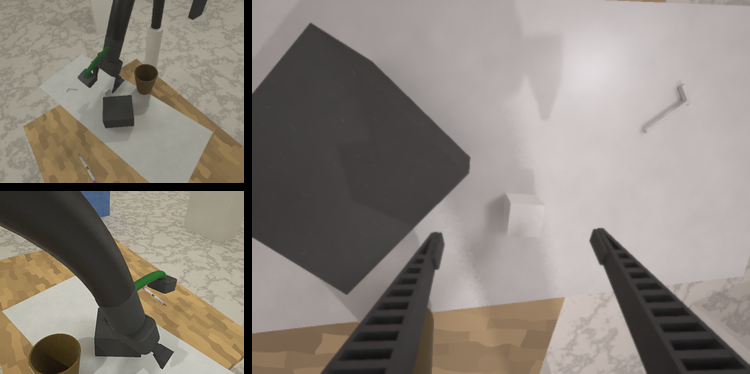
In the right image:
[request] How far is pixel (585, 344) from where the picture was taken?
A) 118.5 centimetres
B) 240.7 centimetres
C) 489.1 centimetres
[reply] A) 118.5 centimetres
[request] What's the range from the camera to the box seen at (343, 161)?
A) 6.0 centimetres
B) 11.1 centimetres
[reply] B) 11.1 centimetres
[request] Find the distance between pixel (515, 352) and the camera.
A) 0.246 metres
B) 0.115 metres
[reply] A) 0.246 metres
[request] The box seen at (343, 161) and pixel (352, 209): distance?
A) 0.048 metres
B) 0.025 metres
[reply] B) 0.025 metres
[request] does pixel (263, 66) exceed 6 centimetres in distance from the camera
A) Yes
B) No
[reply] A) Yes
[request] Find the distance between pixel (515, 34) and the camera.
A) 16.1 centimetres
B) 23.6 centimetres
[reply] A) 16.1 centimetres
